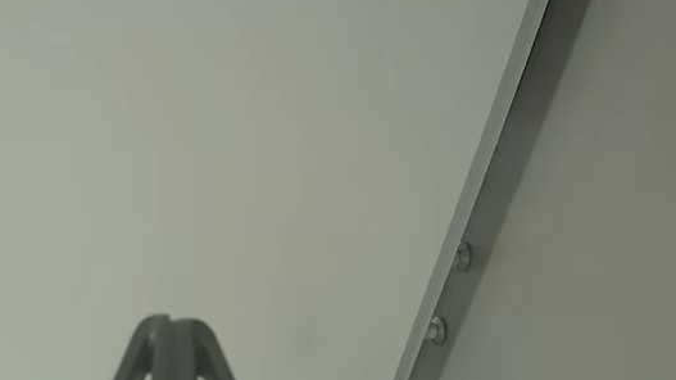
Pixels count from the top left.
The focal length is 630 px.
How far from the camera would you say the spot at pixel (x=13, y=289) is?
Depth: 614 mm.

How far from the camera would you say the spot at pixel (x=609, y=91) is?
Depth: 701 mm.

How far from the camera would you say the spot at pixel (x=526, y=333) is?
Depth: 762 mm.

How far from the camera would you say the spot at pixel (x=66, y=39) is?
Depth: 546 mm.

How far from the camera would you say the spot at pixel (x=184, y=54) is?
Depth: 590 mm.

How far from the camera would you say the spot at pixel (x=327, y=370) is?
Depth: 807 mm.

